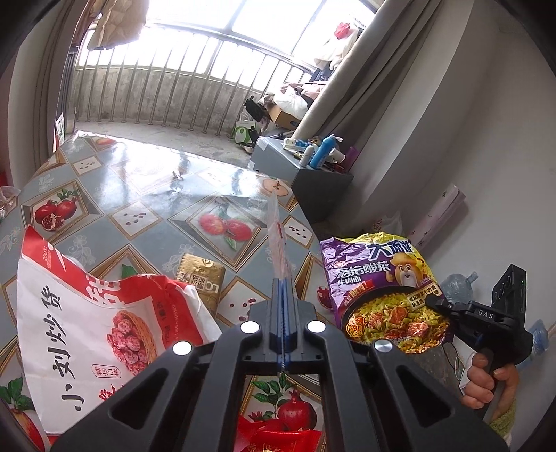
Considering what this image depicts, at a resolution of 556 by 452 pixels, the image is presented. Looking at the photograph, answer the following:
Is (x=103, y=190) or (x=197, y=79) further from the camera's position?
(x=197, y=79)

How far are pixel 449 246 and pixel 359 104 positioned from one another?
121.9 cm

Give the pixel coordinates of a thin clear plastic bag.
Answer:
(278,236)

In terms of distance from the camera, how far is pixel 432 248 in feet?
4.492

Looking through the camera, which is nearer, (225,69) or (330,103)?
(330,103)

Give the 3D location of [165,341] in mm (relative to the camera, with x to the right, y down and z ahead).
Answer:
(-105, 99, 162)

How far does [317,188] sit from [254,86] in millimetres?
1442

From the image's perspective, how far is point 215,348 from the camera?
0.216 ft

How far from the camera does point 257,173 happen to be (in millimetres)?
521

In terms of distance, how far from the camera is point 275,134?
1511mm

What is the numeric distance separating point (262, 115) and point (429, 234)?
156.1 centimetres

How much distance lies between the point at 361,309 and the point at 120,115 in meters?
2.389

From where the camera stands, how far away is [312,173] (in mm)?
1007

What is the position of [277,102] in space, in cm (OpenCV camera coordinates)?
(-0.6, -94.7, 133.6)

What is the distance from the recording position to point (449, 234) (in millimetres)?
1244

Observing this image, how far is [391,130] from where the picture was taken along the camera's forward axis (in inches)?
44.24

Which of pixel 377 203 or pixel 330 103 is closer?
pixel 330 103

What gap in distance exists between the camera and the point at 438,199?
3.880 ft

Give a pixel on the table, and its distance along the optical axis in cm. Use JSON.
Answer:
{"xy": [146, 195], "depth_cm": 30.9}
